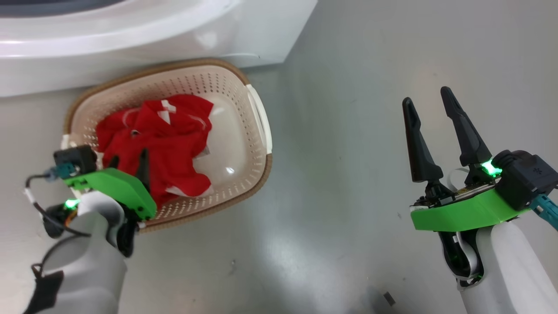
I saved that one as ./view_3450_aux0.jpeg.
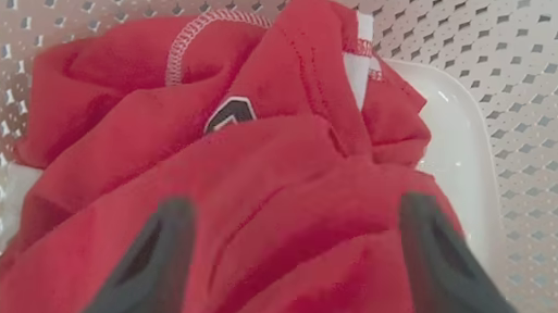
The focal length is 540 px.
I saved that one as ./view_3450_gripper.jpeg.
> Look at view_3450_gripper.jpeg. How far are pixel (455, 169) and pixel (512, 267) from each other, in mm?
54 mm
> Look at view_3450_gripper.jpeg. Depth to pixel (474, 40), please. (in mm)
235 mm
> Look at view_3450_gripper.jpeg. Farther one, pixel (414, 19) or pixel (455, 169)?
Pixel (455, 169)
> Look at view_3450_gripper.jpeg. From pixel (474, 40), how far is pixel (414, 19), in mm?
30 mm
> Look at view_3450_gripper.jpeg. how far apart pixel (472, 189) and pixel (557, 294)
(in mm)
63 mm
